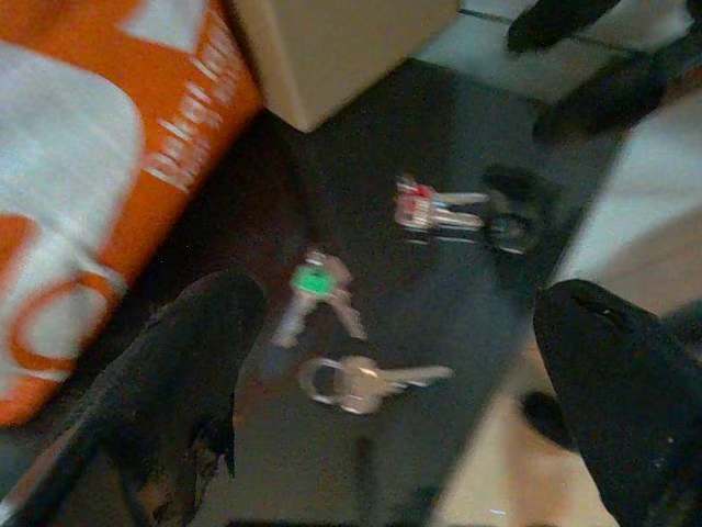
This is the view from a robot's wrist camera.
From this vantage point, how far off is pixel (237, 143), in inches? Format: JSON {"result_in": 12.8}
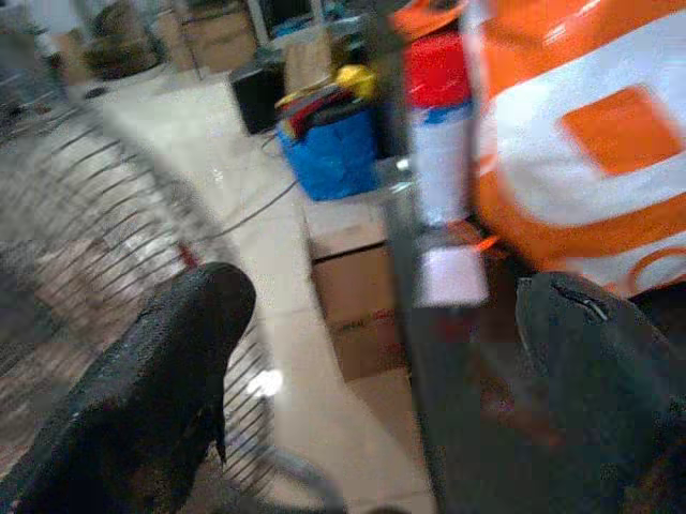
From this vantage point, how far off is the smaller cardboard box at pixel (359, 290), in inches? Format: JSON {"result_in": 37.0}
